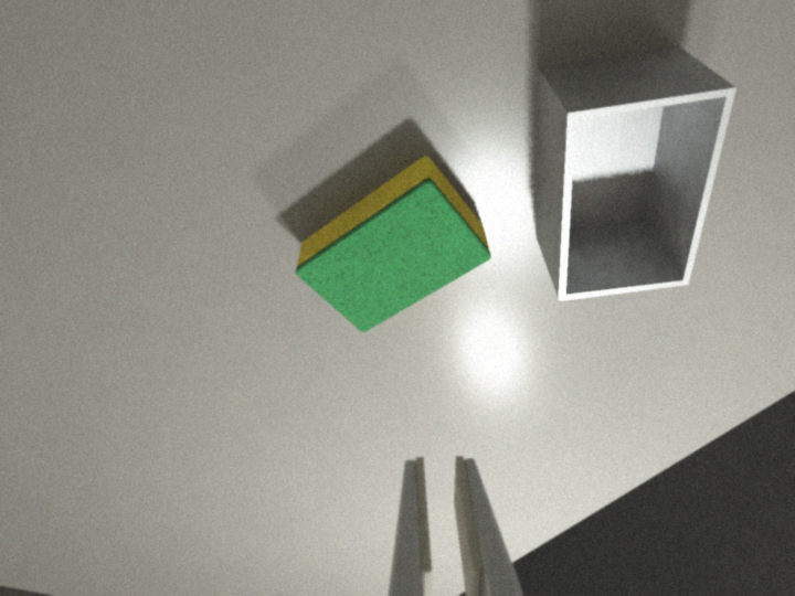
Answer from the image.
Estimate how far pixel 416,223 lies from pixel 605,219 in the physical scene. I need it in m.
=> 0.136
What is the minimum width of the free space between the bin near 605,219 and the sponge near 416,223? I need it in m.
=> 0.036
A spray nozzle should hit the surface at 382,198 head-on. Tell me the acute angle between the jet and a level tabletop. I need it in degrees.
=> 0
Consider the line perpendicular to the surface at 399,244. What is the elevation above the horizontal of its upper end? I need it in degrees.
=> 90
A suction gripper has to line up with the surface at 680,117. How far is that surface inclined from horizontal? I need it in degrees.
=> 90
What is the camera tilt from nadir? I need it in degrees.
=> 40
